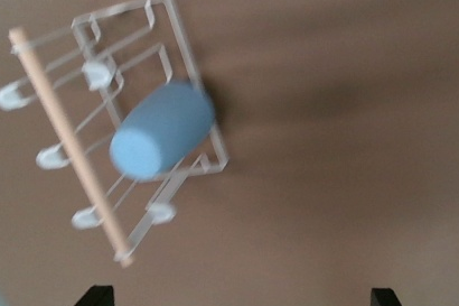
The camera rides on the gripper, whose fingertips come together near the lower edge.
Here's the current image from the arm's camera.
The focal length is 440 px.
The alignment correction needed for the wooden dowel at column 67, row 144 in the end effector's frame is 18 centimetres left and 3 centimetres up.
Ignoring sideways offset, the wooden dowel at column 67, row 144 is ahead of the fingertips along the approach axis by 24 centimetres.
